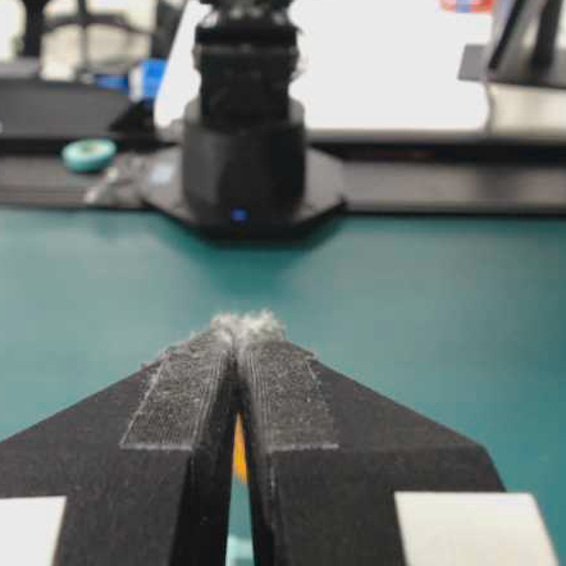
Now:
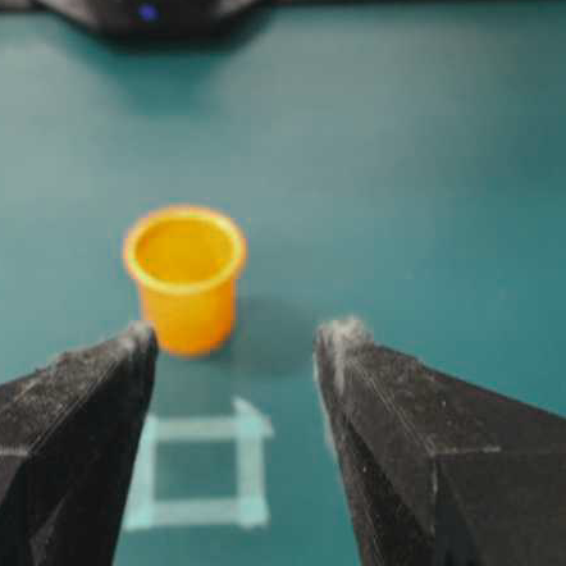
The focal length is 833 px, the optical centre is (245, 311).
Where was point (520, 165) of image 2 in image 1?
[556, 351]
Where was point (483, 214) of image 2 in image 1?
[523, 389]
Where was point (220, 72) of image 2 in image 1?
[296, 265]
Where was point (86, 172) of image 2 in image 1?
[180, 336]
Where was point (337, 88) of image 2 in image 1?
[396, 282]
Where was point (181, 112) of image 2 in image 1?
[261, 293]
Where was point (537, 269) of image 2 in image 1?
out of view
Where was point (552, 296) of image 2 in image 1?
out of view
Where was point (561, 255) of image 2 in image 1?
out of view
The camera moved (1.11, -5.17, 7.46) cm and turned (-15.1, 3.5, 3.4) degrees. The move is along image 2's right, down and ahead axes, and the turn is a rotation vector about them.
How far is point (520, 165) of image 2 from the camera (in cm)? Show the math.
In image 1: (556, 351)
Lens distortion: small
Corrected for the turn = (556, 351) rotated by (15.1, -3.5, -3.4) degrees = (501, 113)
Disparity in y = 113 - 165 = -52 px
Pixels from centre = 113 - 311 = -198 px
Depth = (focal length · move down - pixels from centre · move ahead) / disparity = (833 · (-5.17) - (-198) · 7.46) / (-52) = (-4306.61 - (-1477.08)) / (-52) = -2829.53 / (-52) = 54.4 cm
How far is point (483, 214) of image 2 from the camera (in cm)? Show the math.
In image 1: (523, 389)
Lens distortion: small
Corrected for the turn = (523, 389) rotated by (15.1, -3.5, -3.4) degrees = (468, 153)
Disparity in y = 153 - 214 = -61 px
Pixels from centre = 153 - 311 = -158 px
Depth = (focal length · move down - pixels from centre · move ahead) / disparity = (833 · (-5.17) - (-158) · 7.46) / (-61) = (-4306.61 - (-1178.68)) / (-61) = -3127.93 / (-61) = 51.3 cm
